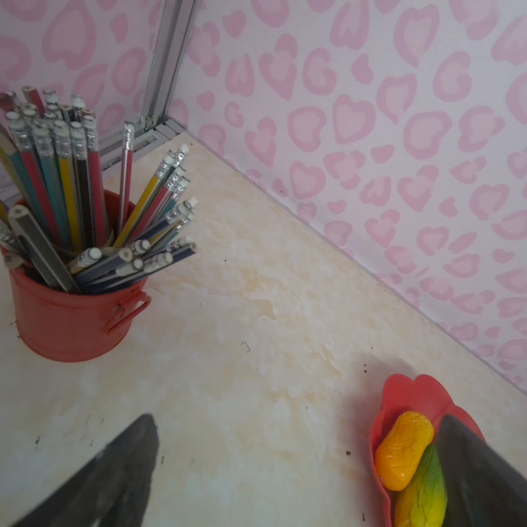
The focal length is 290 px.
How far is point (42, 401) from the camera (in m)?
0.240
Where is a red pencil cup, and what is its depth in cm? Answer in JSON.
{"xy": [72, 328], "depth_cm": 21.9}
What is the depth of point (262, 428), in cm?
32.6
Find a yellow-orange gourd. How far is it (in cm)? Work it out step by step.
Pixel: (400, 451)
Edge pixels: (383, 484), (421, 413)
Apparent size = sqrt((421 - 383)^2 + (484 - 413)^2) = 81 px
True size: about 10.7 cm
Distance from the camera = focal length * true size / apparent size = 290 * 10.7 / 81 = 38.3 cm
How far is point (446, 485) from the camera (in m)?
0.088
